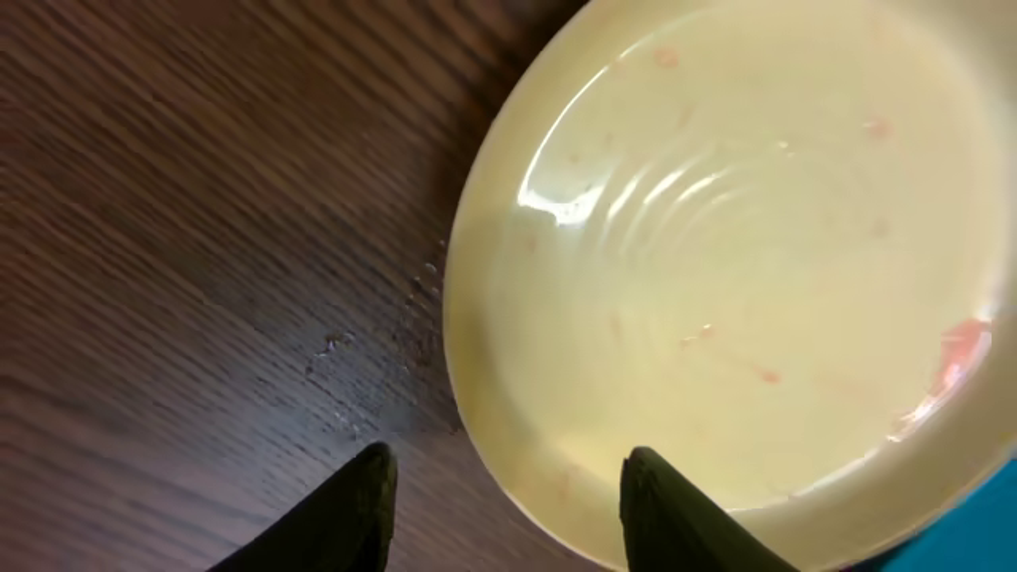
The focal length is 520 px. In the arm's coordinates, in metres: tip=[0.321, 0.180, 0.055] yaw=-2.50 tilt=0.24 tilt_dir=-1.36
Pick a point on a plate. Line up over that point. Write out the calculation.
Plate: at (733, 288)
Going straight down, the gripper lands at: (489, 362)
Error right in the image ≈ 0.075 m
Error up in the image ≈ 0.019 m
Image right, in the arm's axes = (cos(yaw), sin(yaw)) = (cos(-2.50), sin(-2.50)) = (-0.801, -0.598)
Image up, in the arm's axes = (-sin(yaw), cos(yaw)) = (0.598, -0.801)
Move = error right · image right + error up · image up = 0.075 · (-0.801, -0.598) + 0.019 · (0.598, -0.801) = (-0.049, -0.060) m
Target = tip + move = (0.321, 0.180) + (-0.049, -0.060) = (0.272, 0.120) m
Distance to move = √((-0.049)² + (-0.060)²) = 0.077 m
Lined up already (within 0.02 m)? 0.077 ≥ 0.02, so no
